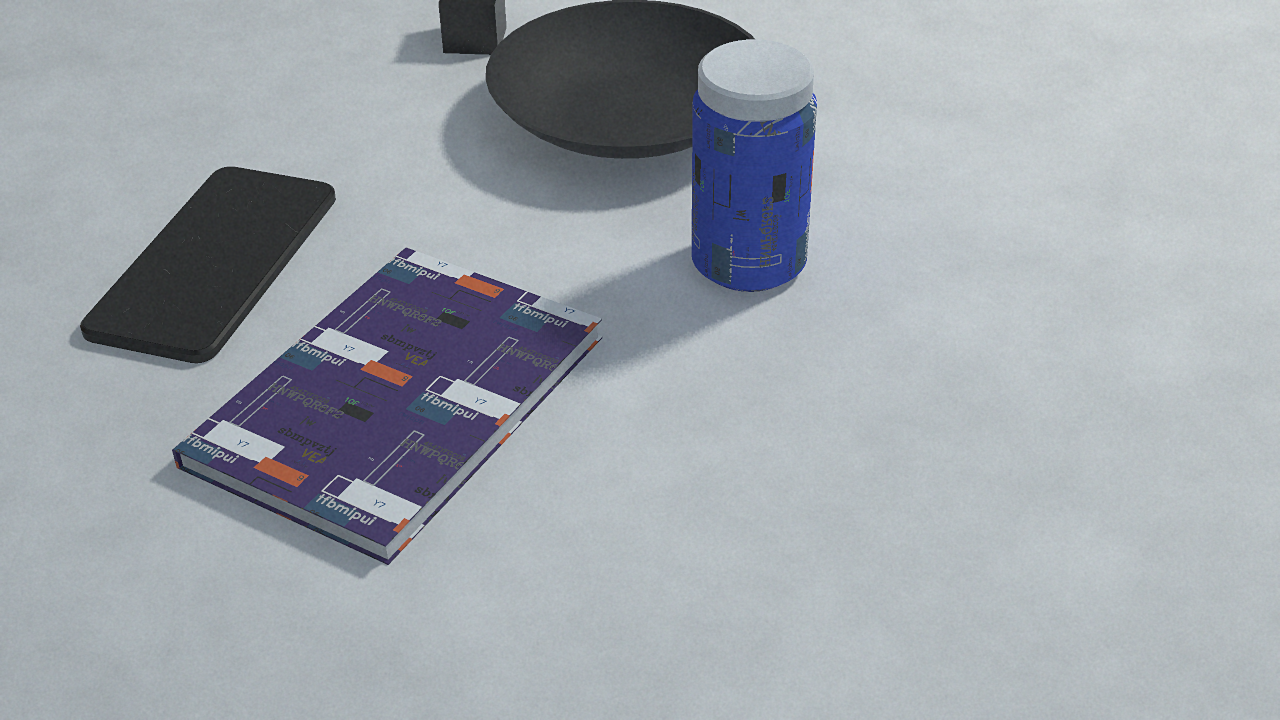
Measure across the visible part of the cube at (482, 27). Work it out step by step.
Physical size ~ 4.1 cm
Endpoints: (441, 27), (506, 27)
Size in pixels = 506 - 441 = 65 px
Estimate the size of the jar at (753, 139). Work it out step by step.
Physical size ~ 12.9 cm
Endpoints: (748, 291), (757, 39)
Size in pixels = sqrt((757 - 748)**2 + (291 - 39)**2) = 252 px
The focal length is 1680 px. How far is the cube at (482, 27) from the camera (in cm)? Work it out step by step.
Depth = focal length * physical size / size in pixels = 1680 * 4.1 / 65 = 106.0 cm
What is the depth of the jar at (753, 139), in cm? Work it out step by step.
Depth = focal length * physical size / size in pixels = 1680 * 12.9 / 252 = 86.0 cm
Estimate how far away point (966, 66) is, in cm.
105.4
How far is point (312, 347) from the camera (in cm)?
83.2
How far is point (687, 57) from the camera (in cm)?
104.3
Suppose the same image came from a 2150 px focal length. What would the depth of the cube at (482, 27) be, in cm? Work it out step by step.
Depth = focal length * physical size / size in pixels = 2150 * 4.1 / 65 = 135.6 cm
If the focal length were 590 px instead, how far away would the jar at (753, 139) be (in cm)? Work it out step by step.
Depth = focal length * physical size / size in pixels = 590 * 12.9 / 252 = 30.2 cm
